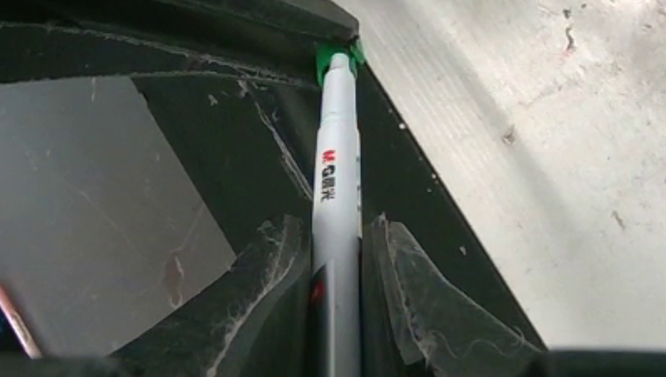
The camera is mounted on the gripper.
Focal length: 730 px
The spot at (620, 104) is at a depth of 0.246 metres.
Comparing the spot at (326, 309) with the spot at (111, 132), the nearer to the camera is the spot at (326, 309).
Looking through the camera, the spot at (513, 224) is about 0.287 metres away.
